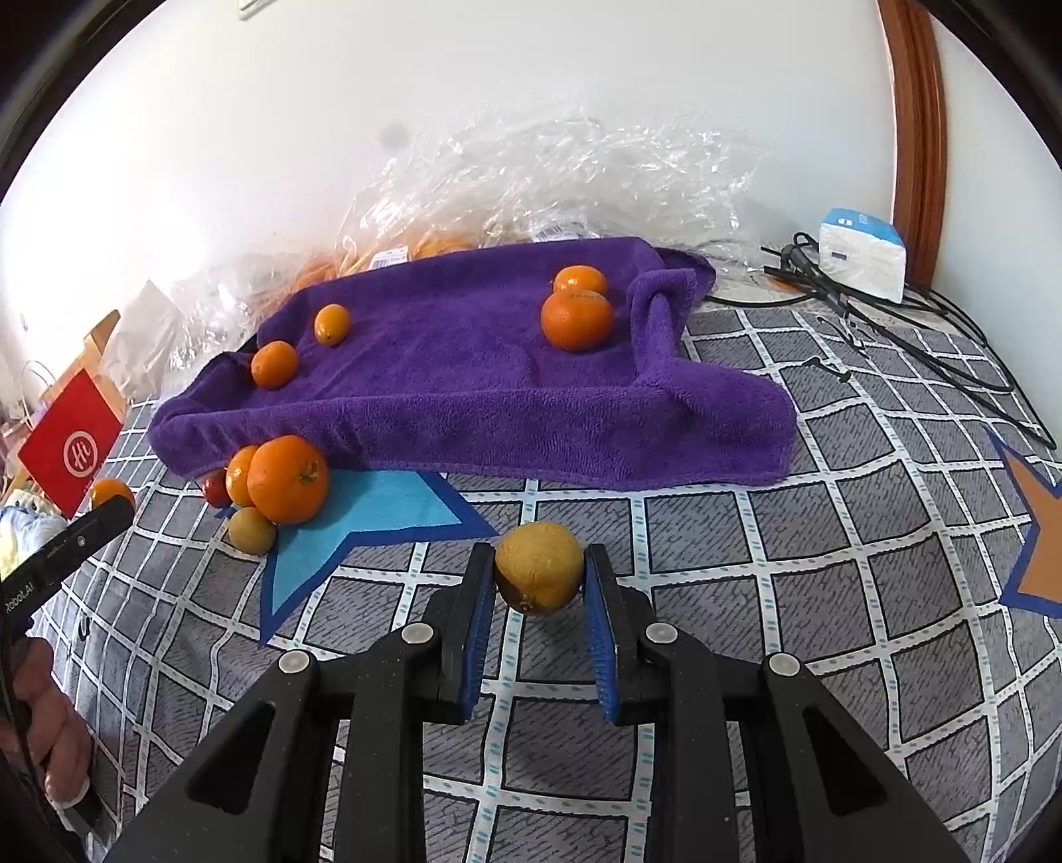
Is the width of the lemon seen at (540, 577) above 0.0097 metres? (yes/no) yes
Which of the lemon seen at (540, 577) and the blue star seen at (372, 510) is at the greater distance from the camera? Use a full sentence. Given the lemon seen at (540, 577) and the blue star seen at (372, 510), the farther one from the lens is the blue star.
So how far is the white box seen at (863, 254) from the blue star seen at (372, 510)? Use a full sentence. A straight line from the white box seen at (863, 254) to the blue star seen at (372, 510) would be 0.417 metres long.
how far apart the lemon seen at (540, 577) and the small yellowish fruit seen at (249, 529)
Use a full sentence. A string stretched from the lemon seen at (540, 577) to the small yellowish fruit seen at (249, 529) would measure 0.146 metres.
